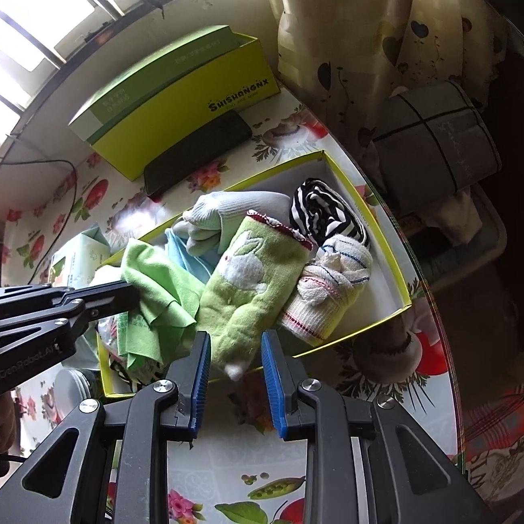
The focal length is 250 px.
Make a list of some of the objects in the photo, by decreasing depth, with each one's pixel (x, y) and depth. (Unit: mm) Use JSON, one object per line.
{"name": "black smartphone", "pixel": [228, 130], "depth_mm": 287}
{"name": "shallow yellow-green box", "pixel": [241, 77], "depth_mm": 260}
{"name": "blue cloth", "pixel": [202, 267], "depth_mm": 202}
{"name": "black and white striped cloth", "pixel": [319, 212], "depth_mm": 183}
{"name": "shallow yellow-green box", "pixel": [386, 296], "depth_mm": 167}
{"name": "green towel with rabbit", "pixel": [247, 292], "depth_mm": 166}

